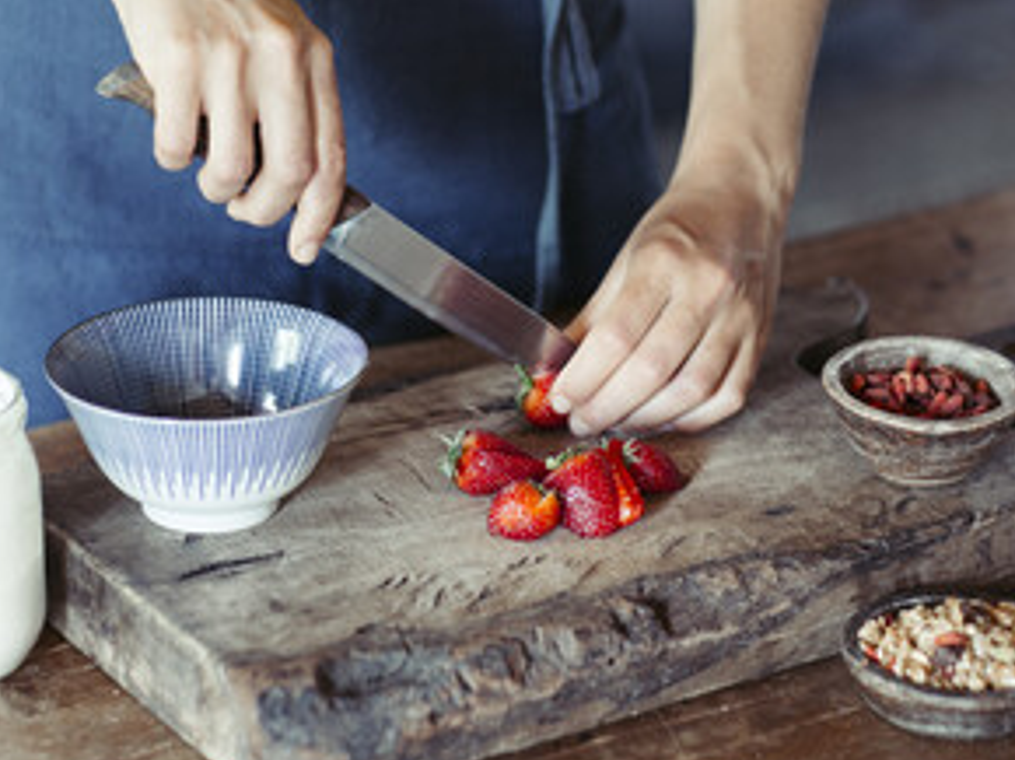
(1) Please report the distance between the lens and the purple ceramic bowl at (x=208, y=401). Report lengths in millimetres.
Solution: 1305
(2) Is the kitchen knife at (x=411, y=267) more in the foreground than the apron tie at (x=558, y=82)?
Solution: Yes
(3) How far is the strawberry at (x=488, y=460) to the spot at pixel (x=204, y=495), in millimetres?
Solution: 115
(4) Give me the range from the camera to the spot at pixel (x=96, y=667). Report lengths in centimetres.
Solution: 122.5
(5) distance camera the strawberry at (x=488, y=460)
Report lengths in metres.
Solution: 1.269
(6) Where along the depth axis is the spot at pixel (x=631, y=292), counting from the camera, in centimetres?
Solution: 133.6
